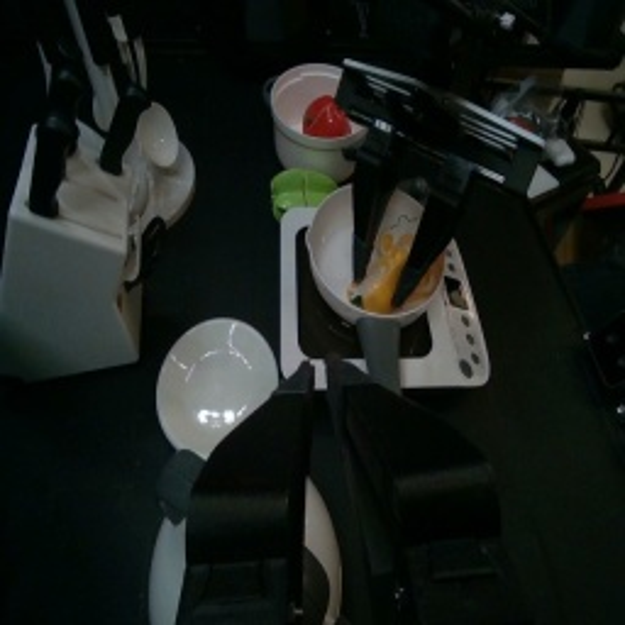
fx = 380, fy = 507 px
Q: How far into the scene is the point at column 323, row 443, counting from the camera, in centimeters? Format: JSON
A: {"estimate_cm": 32.9}
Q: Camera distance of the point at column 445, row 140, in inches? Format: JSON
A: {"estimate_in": 8.8}
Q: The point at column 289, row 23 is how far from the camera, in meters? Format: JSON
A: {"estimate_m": 0.584}
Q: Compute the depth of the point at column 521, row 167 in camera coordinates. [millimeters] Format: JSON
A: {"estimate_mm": 209}
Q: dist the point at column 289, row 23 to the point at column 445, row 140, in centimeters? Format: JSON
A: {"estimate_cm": 45.9}
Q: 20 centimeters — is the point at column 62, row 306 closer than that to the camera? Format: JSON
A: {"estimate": false}
